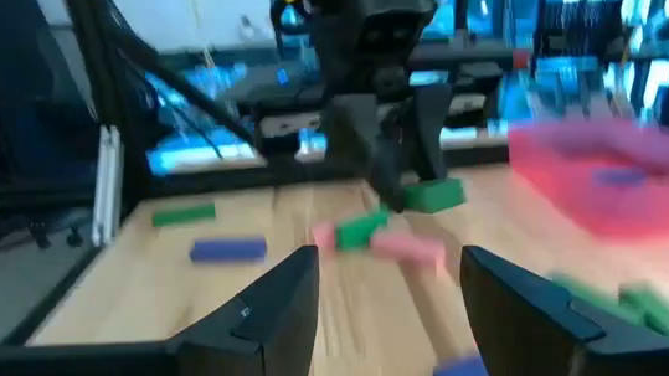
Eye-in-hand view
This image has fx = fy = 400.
[request] Is point (432, 315) nearer the camera than point (44, 113), or is it the reverse?
[reply] point (432, 315)
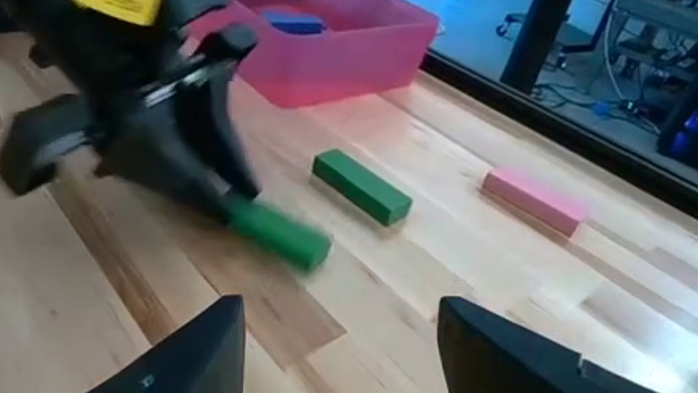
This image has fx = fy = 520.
[request] Is point (555, 29) nearer the camera than point (601, 50), or is it the reverse?
[reply] point (555, 29)
